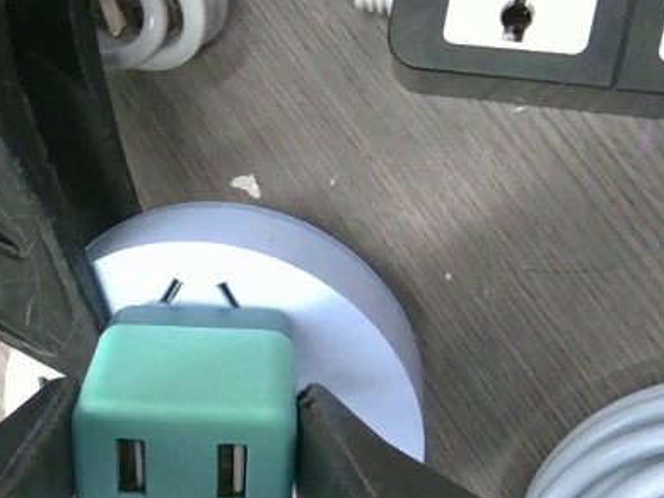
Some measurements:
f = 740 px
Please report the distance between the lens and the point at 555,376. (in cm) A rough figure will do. About 22 cm
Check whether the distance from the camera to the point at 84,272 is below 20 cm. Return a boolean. True
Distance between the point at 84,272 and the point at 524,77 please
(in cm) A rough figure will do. About 12 cm
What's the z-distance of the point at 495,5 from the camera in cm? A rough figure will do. About 20 cm
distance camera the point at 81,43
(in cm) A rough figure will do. About 17 cm
